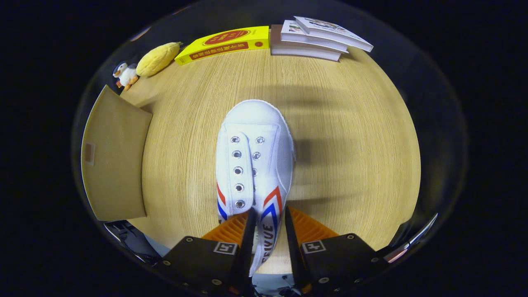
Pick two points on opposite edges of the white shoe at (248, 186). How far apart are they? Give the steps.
Actual size ≈ 7.3 cm
Edge pixels: (217, 182), (288, 193)
Size in the image = √((288 − 217)² + (193 − 182)²) = 72 px
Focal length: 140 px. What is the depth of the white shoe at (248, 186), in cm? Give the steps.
Depth = focal length × actual size ÷ size in the image = 140 × 7.3 ÷ 72 = 14.2 cm
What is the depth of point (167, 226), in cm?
15.4
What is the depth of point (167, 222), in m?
0.156
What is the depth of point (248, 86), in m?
0.211
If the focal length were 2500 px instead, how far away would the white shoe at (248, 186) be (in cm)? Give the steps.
Depth = focal length × actual size ÷ size in the image = 2500 × 7.3 ÷ 72 = 253.5 cm
